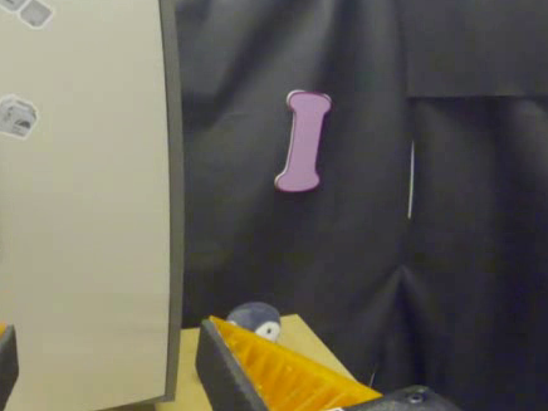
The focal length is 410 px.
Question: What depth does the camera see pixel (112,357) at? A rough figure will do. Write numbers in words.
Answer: fifty centimetres

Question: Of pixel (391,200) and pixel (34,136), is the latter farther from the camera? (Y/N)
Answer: N

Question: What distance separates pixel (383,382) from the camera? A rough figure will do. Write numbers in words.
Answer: one hundred forty-nine centimetres

